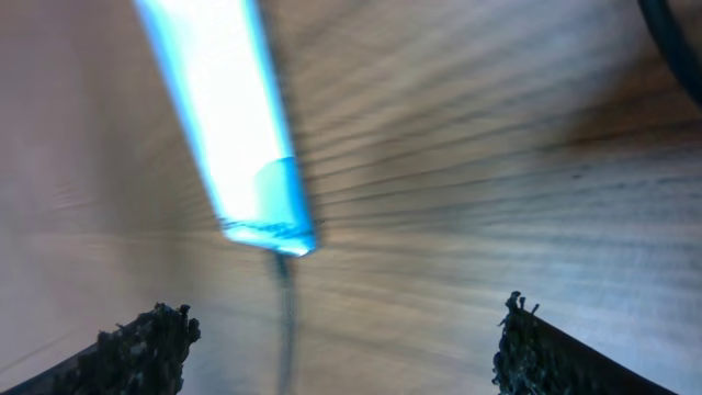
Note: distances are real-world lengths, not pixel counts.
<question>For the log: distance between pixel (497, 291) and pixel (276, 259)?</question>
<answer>13.8cm.</answer>
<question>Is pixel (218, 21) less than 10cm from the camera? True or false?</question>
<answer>False.</answer>
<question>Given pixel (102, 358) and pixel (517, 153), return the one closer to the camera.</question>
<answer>Pixel (102, 358).</answer>
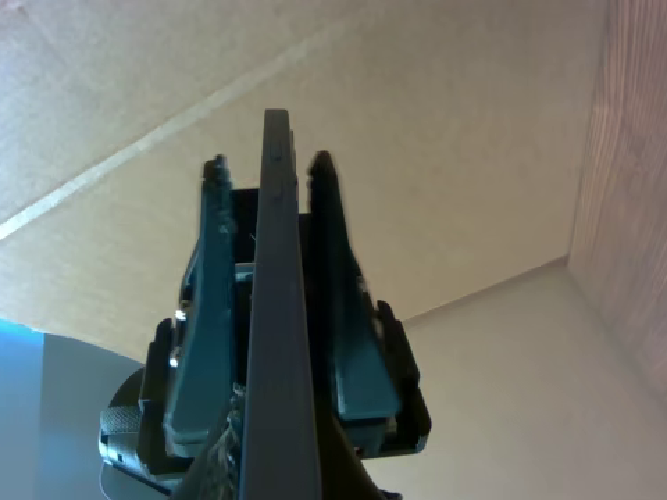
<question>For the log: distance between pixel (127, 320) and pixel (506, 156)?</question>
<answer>57.0cm.</answer>
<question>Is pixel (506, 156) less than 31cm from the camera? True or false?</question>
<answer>False.</answer>
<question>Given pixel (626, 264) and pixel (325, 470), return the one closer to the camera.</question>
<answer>Pixel (325, 470).</answer>
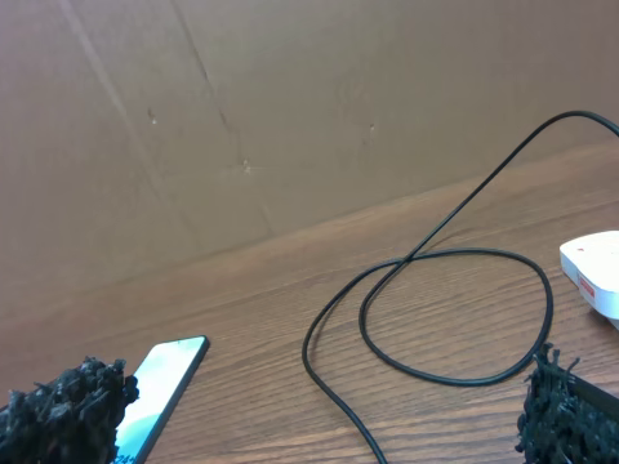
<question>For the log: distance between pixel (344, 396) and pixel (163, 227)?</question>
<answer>46.2cm.</answer>
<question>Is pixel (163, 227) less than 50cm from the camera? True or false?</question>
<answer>False.</answer>
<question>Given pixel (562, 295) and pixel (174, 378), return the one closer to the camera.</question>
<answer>Pixel (562, 295).</answer>
